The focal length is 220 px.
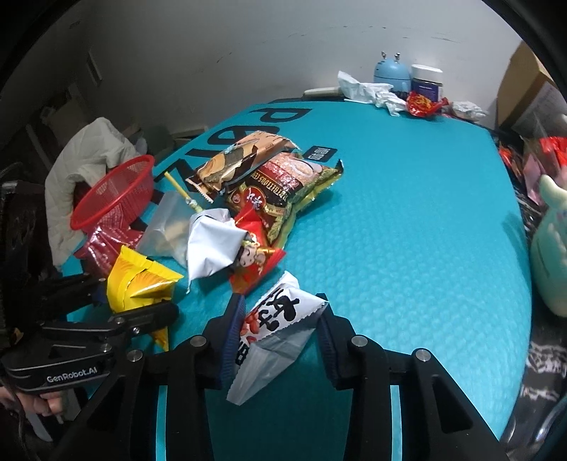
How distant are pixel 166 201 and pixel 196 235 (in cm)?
9.7

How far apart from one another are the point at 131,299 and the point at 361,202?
0.658ft

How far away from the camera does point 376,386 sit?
0.170 ft

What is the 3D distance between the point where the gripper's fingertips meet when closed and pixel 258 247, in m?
0.04

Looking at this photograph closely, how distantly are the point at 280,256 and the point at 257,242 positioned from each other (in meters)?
0.02

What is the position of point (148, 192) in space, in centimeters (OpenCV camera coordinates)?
(-19.2, -7.4, 27.4)

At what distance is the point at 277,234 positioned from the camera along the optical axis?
165mm

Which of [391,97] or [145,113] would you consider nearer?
[391,97]

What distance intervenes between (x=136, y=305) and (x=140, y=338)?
5.4cm

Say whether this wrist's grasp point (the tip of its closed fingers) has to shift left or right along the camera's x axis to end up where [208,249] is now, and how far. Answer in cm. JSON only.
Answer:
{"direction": "left", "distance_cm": 4.6}

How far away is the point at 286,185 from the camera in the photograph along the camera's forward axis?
0.526ft

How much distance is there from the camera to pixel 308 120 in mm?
346

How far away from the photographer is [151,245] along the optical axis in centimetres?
18.8

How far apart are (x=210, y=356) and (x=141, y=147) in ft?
4.19

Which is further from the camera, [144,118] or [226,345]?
[144,118]

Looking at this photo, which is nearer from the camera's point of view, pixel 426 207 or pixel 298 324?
pixel 298 324

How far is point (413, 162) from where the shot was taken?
0.677 ft

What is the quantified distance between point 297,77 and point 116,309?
2.094ft

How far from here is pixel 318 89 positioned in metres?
0.44

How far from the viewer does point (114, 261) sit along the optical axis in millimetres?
180

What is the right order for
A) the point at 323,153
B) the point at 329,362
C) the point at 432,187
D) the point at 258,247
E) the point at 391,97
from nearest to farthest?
the point at 329,362, the point at 258,247, the point at 432,187, the point at 323,153, the point at 391,97

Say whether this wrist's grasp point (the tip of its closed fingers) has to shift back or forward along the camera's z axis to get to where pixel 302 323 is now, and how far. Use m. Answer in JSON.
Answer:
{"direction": "back", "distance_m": 0.027}

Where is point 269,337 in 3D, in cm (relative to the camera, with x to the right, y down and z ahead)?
(-0.5, 4.7, 10.1)

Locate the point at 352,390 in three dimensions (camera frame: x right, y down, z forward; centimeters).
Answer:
(4.1, 8.3, 9.7)

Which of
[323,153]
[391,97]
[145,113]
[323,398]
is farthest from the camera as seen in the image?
[145,113]

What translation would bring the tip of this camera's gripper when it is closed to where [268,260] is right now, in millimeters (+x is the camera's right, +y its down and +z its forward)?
(-8, -25, 13)

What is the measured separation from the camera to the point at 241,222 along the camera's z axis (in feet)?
0.54
